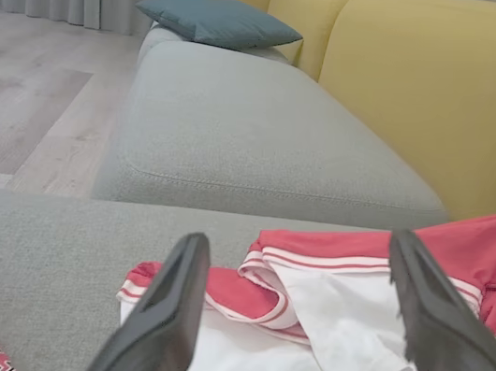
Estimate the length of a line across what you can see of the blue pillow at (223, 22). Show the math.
Physical size ≈ 65.1 cm
Endpoints: (137, 5), (302, 38)
Size in the image = √((302 - 137)² + (38 - 5)²) = 168 px
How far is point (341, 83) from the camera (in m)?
1.455
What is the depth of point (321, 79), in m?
1.650
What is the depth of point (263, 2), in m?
2.681
